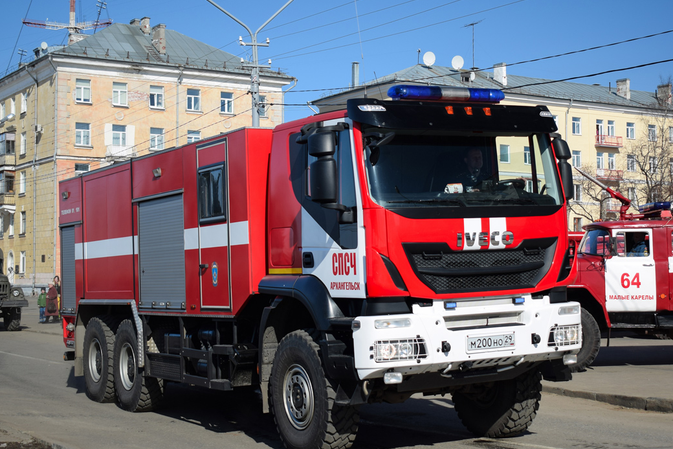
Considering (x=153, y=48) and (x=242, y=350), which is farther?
(x=153, y=48)

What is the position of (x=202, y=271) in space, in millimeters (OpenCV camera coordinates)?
(-1519, 528, 9113)

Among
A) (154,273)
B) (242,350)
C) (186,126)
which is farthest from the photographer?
(186,126)

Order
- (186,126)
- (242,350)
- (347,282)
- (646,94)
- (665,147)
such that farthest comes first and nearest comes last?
(646,94), (186,126), (665,147), (242,350), (347,282)

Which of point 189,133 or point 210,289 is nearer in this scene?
point 210,289

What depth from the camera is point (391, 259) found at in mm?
6591

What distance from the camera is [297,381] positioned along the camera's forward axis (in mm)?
7411

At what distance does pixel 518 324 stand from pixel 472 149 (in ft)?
5.34

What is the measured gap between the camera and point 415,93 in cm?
717

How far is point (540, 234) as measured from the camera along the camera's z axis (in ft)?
23.5

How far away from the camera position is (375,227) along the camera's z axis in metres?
6.61

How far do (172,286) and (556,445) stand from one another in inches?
189

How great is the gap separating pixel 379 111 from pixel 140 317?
17.0 ft

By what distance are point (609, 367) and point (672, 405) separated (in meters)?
4.22

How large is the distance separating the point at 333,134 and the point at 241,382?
3054mm

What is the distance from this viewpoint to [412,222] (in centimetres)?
665

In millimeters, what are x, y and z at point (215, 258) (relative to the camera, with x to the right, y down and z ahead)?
(-1322, 376, 8820)

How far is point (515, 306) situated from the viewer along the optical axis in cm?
702

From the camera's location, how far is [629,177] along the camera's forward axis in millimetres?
61512

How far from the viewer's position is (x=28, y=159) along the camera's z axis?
54784 mm

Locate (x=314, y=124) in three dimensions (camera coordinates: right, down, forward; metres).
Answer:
(-0.20, -0.91, 7.32)

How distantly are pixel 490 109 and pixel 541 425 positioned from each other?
3.72m

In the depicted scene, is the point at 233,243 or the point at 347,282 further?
the point at 233,243
